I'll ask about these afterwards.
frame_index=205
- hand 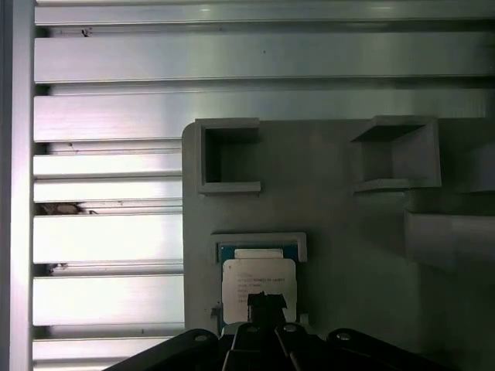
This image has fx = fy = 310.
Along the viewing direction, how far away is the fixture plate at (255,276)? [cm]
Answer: I'd say 17.7cm.
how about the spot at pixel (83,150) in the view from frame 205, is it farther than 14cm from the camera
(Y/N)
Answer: Y.
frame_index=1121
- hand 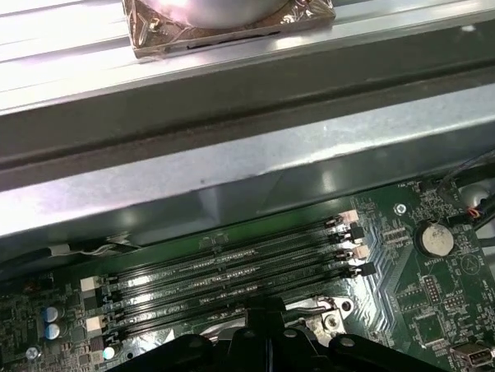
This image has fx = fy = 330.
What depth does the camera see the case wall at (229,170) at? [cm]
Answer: Depth: 5.2cm.
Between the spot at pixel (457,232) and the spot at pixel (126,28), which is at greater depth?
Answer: The spot at pixel (126,28) is further.
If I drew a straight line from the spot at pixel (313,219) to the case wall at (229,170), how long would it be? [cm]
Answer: Approximately 16.0cm.
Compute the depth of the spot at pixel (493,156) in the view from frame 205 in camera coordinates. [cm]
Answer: 16.8cm or so.
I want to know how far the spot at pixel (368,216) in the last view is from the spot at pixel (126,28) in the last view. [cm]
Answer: 23.1cm or so.
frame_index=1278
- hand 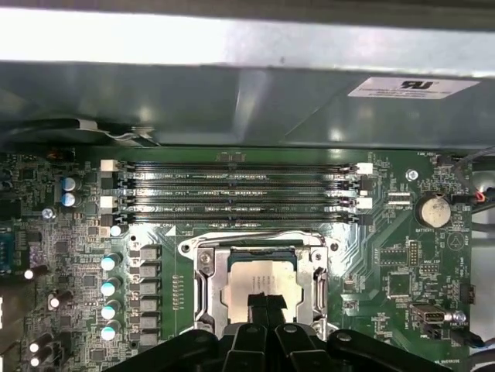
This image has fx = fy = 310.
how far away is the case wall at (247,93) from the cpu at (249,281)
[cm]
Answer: The distance is about 12.5cm.
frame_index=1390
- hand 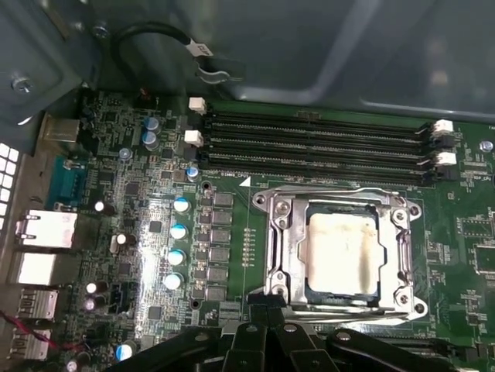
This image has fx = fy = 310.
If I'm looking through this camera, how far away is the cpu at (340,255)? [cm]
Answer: That's 17.2cm.
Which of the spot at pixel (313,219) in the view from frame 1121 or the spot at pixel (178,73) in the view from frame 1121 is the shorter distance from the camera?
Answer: The spot at pixel (313,219) in the view from frame 1121 is nearer.
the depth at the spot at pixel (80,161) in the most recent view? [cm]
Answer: Around 18.0cm.
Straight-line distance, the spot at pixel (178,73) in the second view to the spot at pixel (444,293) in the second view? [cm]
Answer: It's about 23.9cm.
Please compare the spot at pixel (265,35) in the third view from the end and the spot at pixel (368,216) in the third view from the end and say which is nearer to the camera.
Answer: Pretty sure it's the spot at pixel (368,216) in the third view from the end.
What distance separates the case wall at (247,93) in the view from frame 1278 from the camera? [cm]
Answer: The case wall at (247,93) in the view from frame 1278 sits about 9.9cm away.
